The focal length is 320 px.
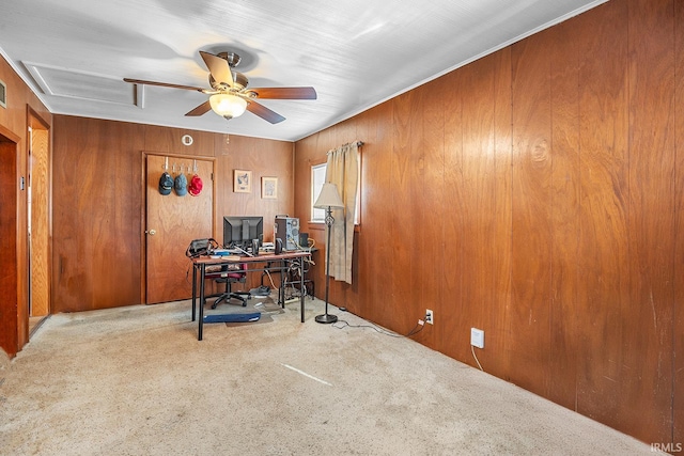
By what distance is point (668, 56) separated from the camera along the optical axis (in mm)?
1617

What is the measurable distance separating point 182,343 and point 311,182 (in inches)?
110

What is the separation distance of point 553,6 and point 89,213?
5.06 m

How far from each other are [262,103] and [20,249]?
8.42 feet

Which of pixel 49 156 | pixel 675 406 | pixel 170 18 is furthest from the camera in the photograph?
pixel 49 156

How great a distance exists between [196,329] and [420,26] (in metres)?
3.38

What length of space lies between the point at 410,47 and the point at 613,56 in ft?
3.95

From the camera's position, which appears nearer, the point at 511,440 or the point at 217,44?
the point at 511,440

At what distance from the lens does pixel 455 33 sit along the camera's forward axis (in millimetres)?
2164

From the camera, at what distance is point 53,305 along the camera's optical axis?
3916mm

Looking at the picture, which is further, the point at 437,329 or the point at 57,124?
the point at 57,124

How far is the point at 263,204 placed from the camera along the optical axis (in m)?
5.15

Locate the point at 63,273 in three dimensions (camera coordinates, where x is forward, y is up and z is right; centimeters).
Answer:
(397, -56, -342)

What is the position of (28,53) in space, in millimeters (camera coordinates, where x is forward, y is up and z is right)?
(2482, 1339, -2410)

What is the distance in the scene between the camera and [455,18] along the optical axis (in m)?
1.99

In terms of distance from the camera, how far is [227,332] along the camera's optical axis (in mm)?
3293

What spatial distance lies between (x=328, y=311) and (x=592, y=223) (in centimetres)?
291

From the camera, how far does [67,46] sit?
2369 millimetres

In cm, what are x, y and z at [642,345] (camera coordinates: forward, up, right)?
(171, -62, 159)

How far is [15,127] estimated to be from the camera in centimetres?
275

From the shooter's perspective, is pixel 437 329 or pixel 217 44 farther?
pixel 437 329

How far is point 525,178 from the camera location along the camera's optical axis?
2209mm

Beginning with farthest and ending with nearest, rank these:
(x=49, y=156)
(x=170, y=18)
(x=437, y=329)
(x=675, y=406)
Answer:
(x=49, y=156)
(x=437, y=329)
(x=170, y=18)
(x=675, y=406)
